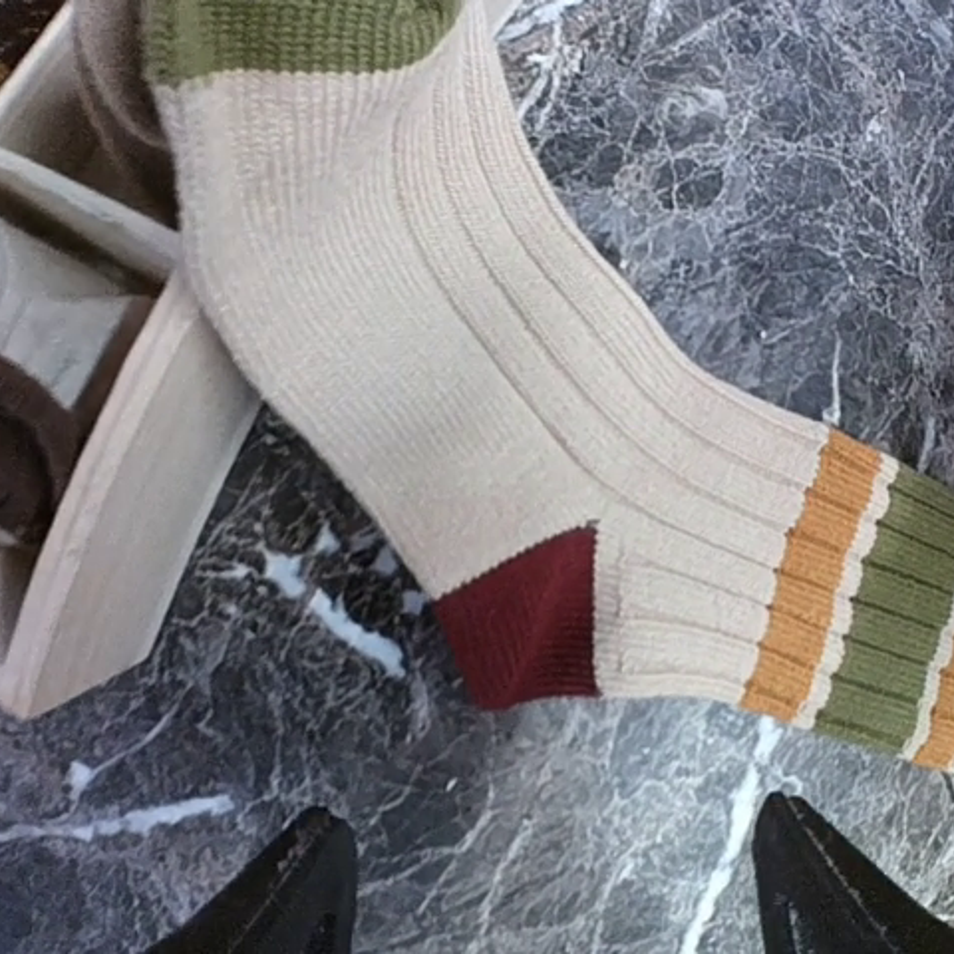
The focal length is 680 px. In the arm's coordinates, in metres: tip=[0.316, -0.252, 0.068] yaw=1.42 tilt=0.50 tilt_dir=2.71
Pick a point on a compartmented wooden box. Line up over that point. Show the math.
Compartmented wooden box: at (44, 625)
Where the gripper would land: (519, 736)
Error right in the picture ≈ -0.079 m
Error up in the picture ≈ 0.033 m
Picture right, in the arm's axes = (cos(yaw), sin(yaw)) = (cos(1.42), sin(1.42)) = (0.150, 0.989)
Picture up, in the arm's axes = (-sin(yaw), cos(yaw)) = (-0.989, 0.150)
Move = error right × picture right + error up × picture up = -0.079 × (0.150, 0.989) + 0.033 × (-0.989, 0.150) = (-0.044, -0.073) m
Goal = tip + move = (0.316, -0.252) + (-0.044, -0.073) = (0.272, -0.325) m
Distance to move = √((-0.044)² + (-0.073)²) = 0.085 m
Lined up before the move (within 0.02 m)? 0.085 ≥ 0.02, so no
